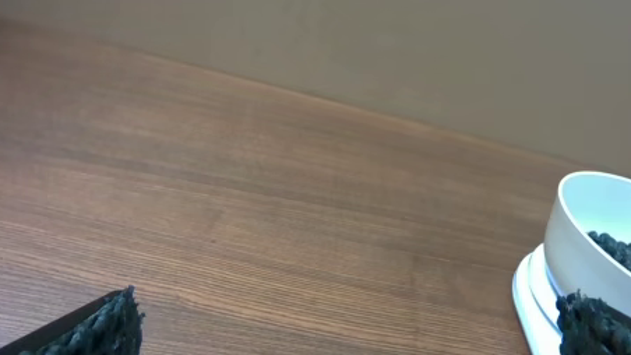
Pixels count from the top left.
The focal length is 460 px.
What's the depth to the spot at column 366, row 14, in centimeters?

About 55.0 centimeters

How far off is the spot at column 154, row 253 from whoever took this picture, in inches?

About 12.7 inches

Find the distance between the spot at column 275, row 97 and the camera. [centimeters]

About 57.5 centimeters

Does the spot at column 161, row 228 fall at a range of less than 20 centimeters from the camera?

No

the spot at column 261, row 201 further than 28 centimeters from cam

Yes

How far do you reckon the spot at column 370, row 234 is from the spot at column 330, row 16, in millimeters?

About 299 millimeters

